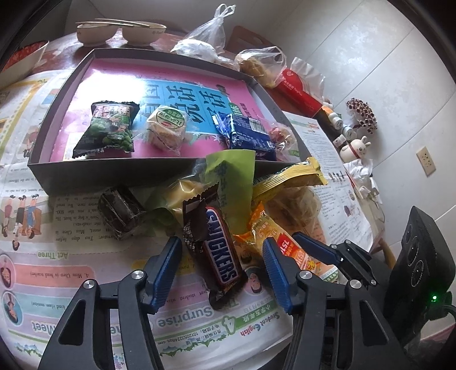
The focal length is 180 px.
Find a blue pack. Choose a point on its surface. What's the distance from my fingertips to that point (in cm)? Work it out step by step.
Where the fingertips would meet: pixel (224, 240), depth ~ 13.1 cm
Blue pack: pixel (244, 134), depth ~ 17.7 cm
Ahead = object depth - fingertip depth = 17.7 - 13.1 = 4.6 cm
Right of the fingertips ~ 2.2 cm
Down from the fingertips ~ -9.9 cm
Straight-line distance = sqrt(ahead**2 + right**2 + down**2) = sqrt(4.6**2 + 2.2**2 + (-9.9)**2) = 11.1 cm
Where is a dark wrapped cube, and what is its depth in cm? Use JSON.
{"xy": [119, 210], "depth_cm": 9.3}
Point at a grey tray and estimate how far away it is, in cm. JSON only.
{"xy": [85, 173], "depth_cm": 8.8}
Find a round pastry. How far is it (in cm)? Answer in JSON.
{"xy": [166, 128], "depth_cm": 13.0}
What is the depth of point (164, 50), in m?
0.303
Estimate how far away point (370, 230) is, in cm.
33.4
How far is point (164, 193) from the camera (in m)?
0.117
